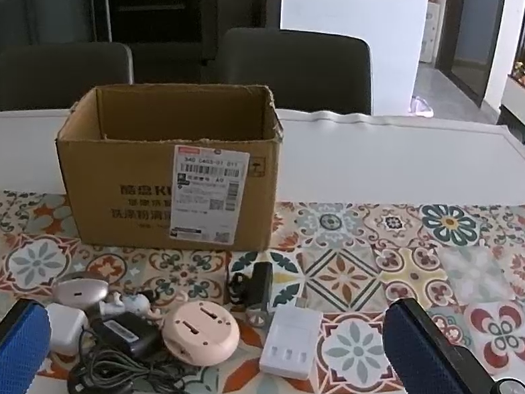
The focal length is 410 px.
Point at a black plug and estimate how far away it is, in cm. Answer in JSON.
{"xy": [256, 285], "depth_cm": 41.1}
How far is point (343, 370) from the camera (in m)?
0.352
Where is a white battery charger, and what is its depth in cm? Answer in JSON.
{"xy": [291, 351], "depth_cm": 35.7}
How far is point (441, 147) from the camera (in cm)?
69.8
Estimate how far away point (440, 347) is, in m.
0.081
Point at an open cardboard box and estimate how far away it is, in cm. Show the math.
Location: (173, 166)
Opposite edges: (60, 163), (277, 168)
Span in pixels = √((277 - 60)² + (168 - 163)²) = 217 px
Physical span ≈ 22.7 cm
Depth = focal length × physical span / span in pixels = 410 × 22.7 / 217 = 42.9 cm
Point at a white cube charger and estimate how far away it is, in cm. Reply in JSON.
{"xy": [65, 327], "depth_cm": 36.2}
